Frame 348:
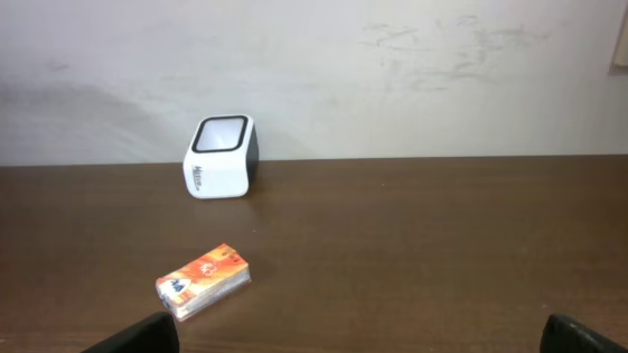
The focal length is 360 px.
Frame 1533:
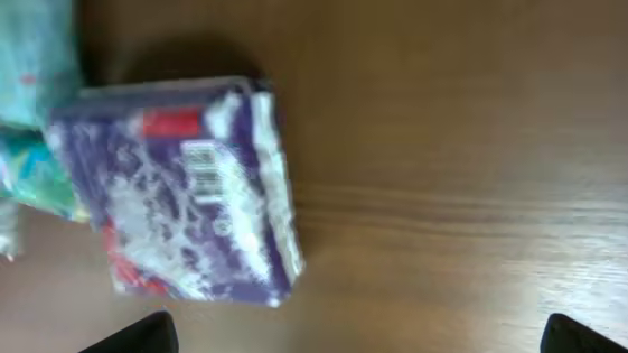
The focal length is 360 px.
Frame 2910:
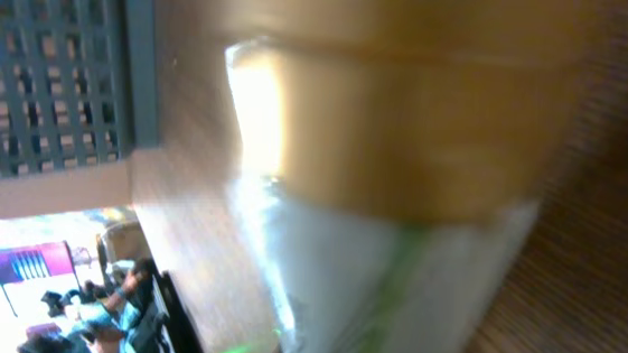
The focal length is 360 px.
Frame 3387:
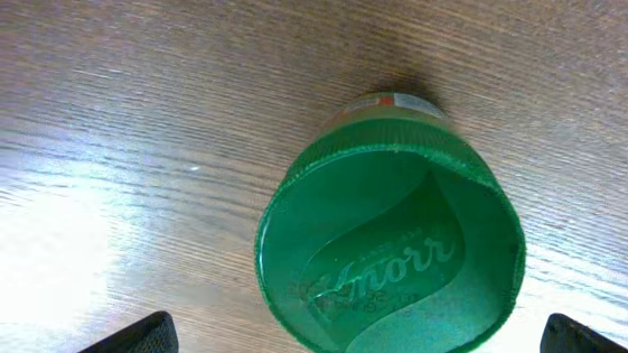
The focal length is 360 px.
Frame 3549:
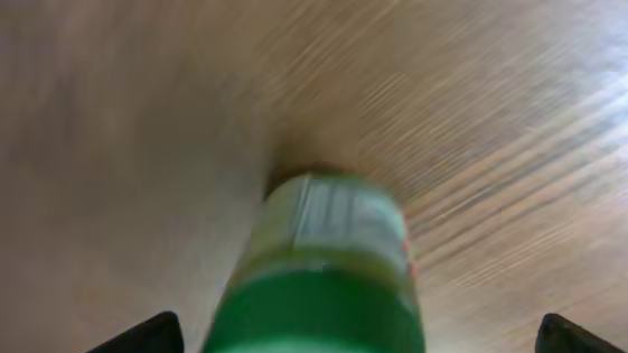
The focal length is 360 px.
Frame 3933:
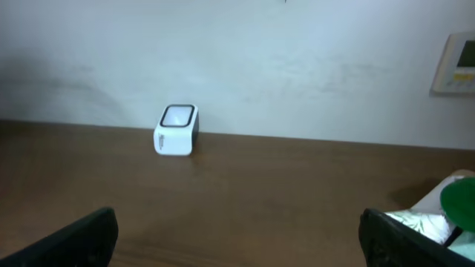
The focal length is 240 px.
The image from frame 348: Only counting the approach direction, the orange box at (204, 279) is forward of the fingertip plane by 202 mm.
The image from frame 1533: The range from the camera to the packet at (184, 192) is 199 mm.
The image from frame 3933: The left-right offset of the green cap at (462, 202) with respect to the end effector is 299 mm to the right.
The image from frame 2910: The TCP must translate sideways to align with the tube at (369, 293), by 5 mm to the right.
